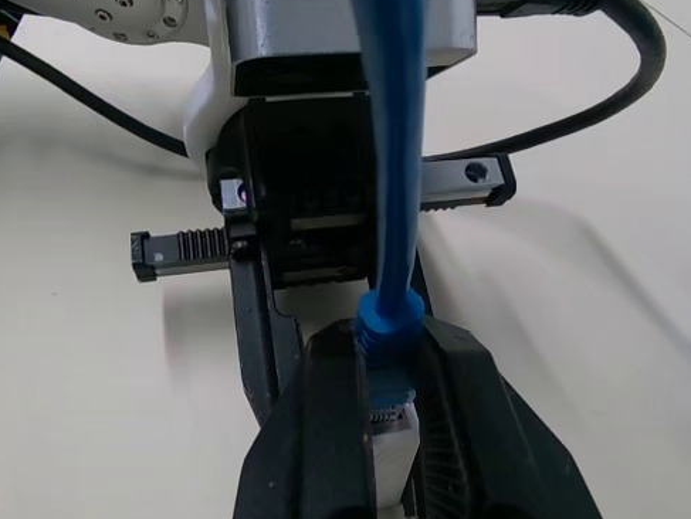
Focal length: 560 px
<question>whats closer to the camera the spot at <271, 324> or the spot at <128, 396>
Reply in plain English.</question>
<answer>Comparing how far the spot at <271, 324> and the spot at <128, 396> are from the camera, the nearer is the spot at <271, 324>.</answer>
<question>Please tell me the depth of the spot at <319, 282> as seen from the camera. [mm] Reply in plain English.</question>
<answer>Looking through the camera, the spot at <319, 282> is about 155 mm away.</answer>
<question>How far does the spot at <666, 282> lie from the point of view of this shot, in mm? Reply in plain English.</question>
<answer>Seen from the camera, the spot at <666, 282> lies at a depth of 211 mm.</answer>
